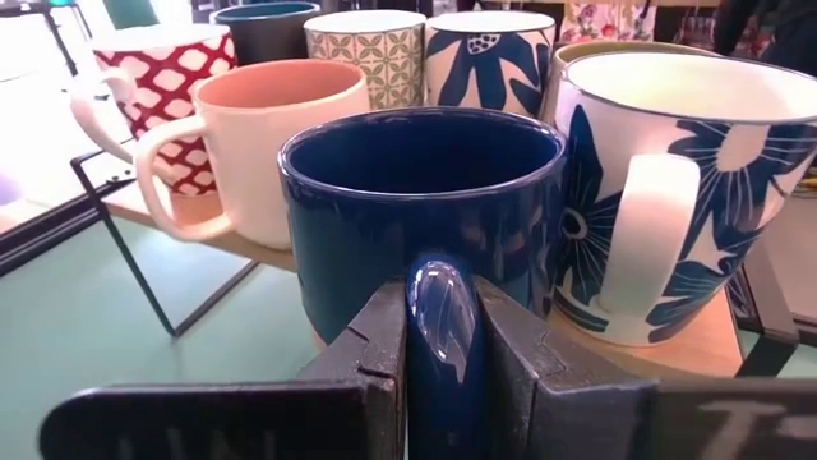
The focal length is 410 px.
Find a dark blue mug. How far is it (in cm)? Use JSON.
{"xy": [452, 202], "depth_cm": 10.8}
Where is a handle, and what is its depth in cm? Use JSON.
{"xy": [188, 127], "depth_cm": 20.5}
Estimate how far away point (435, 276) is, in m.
0.090
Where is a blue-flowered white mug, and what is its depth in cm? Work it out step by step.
Location: (489, 46)
Endpoints: (426, 53), (548, 66)
Span in pixels = sqrt((548 - 426)^2 + (66 - 53)^2) = 123 px
Physical span ≈ 7.6 cm
Depth = focal length * physical span / span in pixels = 410 * 7.6 / 123 = 25.3 cm
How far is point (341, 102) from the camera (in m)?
0.208
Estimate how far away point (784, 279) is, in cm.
41.2
